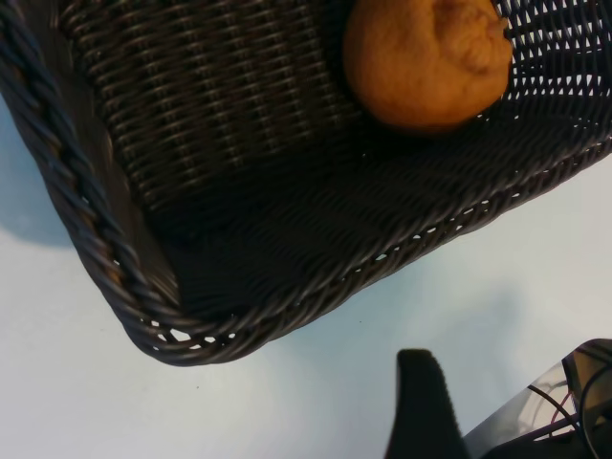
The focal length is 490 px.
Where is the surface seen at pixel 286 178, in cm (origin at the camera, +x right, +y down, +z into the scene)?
(-1.1, -1.7, 21.9)

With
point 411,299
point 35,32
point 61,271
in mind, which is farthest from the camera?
point 411,299

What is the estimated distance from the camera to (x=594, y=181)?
33.9 cm

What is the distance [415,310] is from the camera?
0.275 metres

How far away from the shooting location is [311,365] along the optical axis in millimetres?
246

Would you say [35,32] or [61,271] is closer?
[35,32]

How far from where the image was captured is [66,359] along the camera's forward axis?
0.629 feet

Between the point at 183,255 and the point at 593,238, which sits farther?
the point at 593,238

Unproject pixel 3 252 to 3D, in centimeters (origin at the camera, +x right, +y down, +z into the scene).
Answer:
(-11.0, 1.3, 17.7)

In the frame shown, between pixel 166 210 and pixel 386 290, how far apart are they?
0.125 metres

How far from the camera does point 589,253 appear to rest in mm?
348

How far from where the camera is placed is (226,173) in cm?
20.7

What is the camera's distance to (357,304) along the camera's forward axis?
0.255 metres

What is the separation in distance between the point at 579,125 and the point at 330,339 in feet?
0.487

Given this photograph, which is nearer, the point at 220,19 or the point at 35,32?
the point at 35,32

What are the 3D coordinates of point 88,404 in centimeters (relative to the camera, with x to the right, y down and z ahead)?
(-8.9, 7.5, 19.8)

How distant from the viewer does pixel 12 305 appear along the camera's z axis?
0.593ft

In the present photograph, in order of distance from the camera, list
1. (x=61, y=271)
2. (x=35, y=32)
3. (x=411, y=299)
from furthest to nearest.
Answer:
(x=411, y=299) > (x=61, y=271) > (x=35, y=32)

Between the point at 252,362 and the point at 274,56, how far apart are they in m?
0.138

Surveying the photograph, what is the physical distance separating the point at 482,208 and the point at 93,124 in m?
0.140

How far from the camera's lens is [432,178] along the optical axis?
20.0 centimetres

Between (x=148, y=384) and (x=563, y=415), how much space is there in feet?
0.971

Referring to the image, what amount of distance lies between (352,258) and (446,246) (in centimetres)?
13.0
